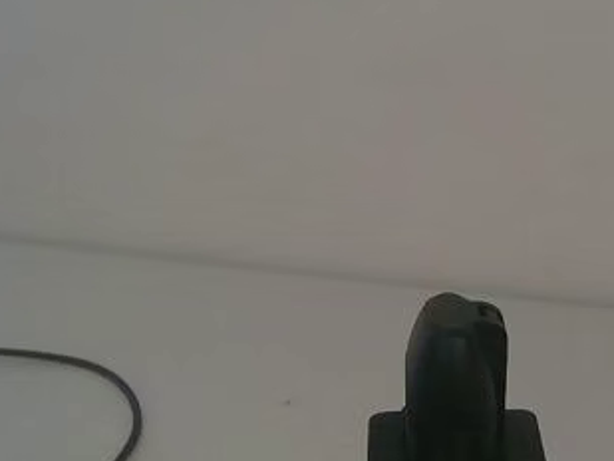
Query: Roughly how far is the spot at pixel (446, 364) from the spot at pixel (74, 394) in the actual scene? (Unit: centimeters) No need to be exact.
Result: Close to 36 centimeters.
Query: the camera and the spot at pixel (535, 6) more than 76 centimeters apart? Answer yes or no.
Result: No
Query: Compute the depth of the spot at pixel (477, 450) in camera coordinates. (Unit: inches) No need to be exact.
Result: I'd say 6 inches.
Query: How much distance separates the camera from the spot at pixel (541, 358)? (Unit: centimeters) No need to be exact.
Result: Looks like 47 centimeters.
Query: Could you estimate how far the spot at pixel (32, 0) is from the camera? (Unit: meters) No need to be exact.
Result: It's roughly 0.58 meters from the lens.
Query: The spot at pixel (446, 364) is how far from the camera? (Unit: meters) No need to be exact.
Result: Depth: 0.15 meters.
